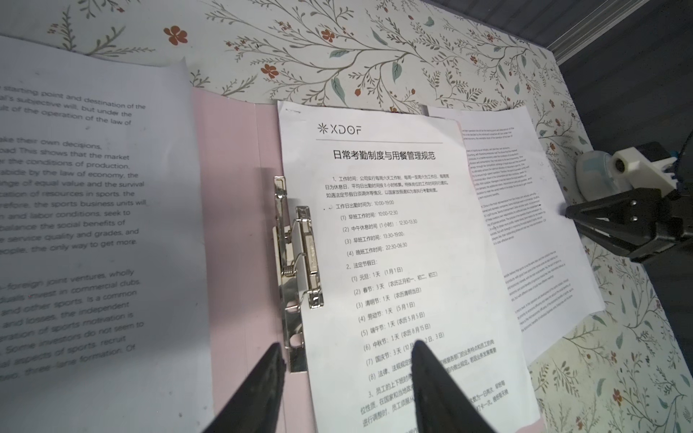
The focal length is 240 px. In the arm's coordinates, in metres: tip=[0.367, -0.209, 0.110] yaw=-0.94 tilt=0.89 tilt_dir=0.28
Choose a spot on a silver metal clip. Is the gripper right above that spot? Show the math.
Silver metal clip: pixel (287, 256)
Going straight down, the gripper lands at: (293, 337)
Offset right in the picture ~ -0.009 m
Offset up in the picture ~ 0.052 m
Picture right, in the arm's axes = (cos(yaw), sin(yaw)) = (cos(-0.94), sin(-0.94)) = (0.590, -0.808)
Picture up, in the arm's axes = (-sin(yaw), cos(yaw)) = (0.808, 0.590)
Move = offset right * picture right + offset up * picture up = -0.009 * (0.590, -0.808) + 0.052 * (0.808, 0.590) = (0.037, 0.038) m
New position = tip + move = (0.367, -0.209) + (0.037, 0.038) = (0.404, -0.171) m
Length of the move = sqrt(0.037**2 + 0.038**2) = 0.053 m
Lined up (within 0.02 m)? 0.053 >= 0.02, so no
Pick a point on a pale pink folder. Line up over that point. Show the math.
Pale pink folder: pixel (236, 127)
Going straight down, the gripper lands at: (293, 337)
Offset right in the picture ~ -0.057 m
Offset up in the picture ~ 0.146 m
Picture right, in the arm's axes = (cos(yaw), sin(yaw)) = (cos(-0.94), sin(-0.94)) = (0.590, -0.808)
Picture up, in the arm's axes = (-sin(yaw), cos(yaw)) = (0.808, 0.590)
Move = offset right * picture right + offset up * picture up = -0.057 * (0.590, -0.808) + 0.146 * (0.808, 0.590) = (0.084, 0.132) m
New position = tip + move = (0.367, -0.209) + (0.084, 0.132) = (0.451, -0.077) m
Length of the move = sqrt(0.084**2 + 0.132**2) = 0.156 m
Lined up to begin with (within 0.02 m)? 0.156 >= 0.02, so no
